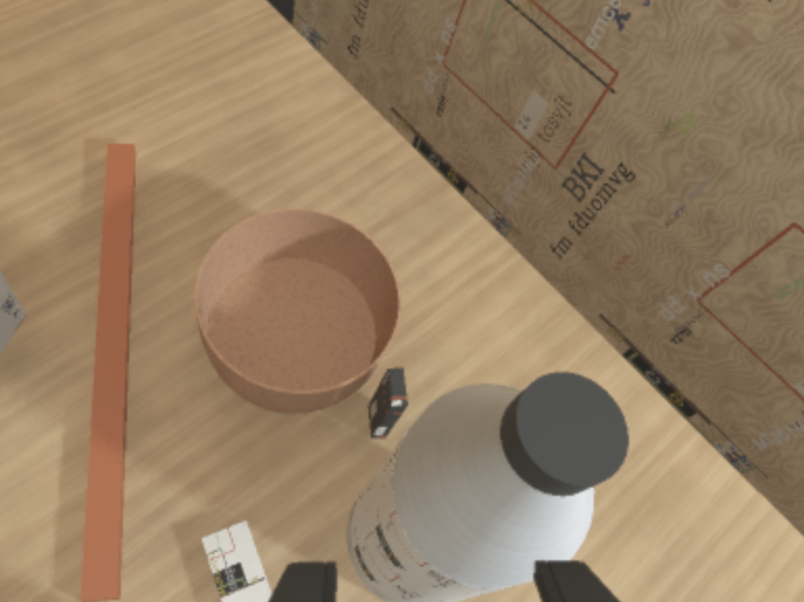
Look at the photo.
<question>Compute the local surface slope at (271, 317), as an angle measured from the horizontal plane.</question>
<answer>Around 0 deg.</answer>
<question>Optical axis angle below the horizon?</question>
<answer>Around 61 deg.</answer>
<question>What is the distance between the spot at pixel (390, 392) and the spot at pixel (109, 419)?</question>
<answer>Around 14.0 centimetres.</answer>
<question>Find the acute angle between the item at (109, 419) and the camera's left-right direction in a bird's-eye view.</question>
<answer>Around 82 deg.</answer>
